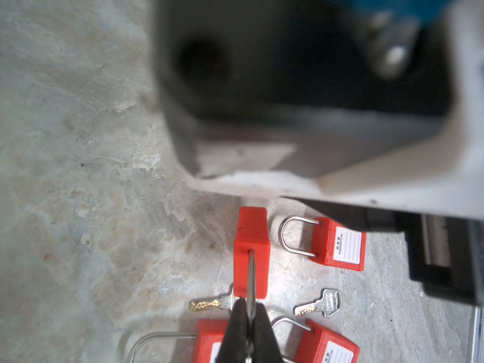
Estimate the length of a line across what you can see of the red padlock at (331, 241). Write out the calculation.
Real span: about 8.3 cm
Endpoints: (278, 233), (365, 247)
Span in pixels = sqrt((365 - 278)^2 + (247 - 233)^2) = 88 px
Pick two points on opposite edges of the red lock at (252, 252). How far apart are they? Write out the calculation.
Real span: about 2.0 cm
Endpoints: (233, 251), (269, 253)
Span in pixels = sqrt((269 - 233)^2 + (253 - 251)^2) = 36 px
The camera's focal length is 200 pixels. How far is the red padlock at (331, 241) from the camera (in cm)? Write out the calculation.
Distance from the camera = focal length * real span / span in pixels = 200 * 8.3 / 88 = 18.9 cm
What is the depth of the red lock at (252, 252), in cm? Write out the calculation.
Distance from the camera = focal length * real span / span in pixels = 200 * 2.0 / 36 = 11.1 cm
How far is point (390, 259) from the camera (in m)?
0.226
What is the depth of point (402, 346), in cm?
22.2
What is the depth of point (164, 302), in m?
0.146
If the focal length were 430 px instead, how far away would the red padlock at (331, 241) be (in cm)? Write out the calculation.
Distance from the camera = focal length * real span / span in pixels = 430 * 8.3 / 88 = 40.6 cm
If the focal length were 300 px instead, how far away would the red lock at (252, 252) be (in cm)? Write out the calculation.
Distance from the camera = focal length * real span / span in pixels = 300 * 2.0 / 36 = 16.7 cm
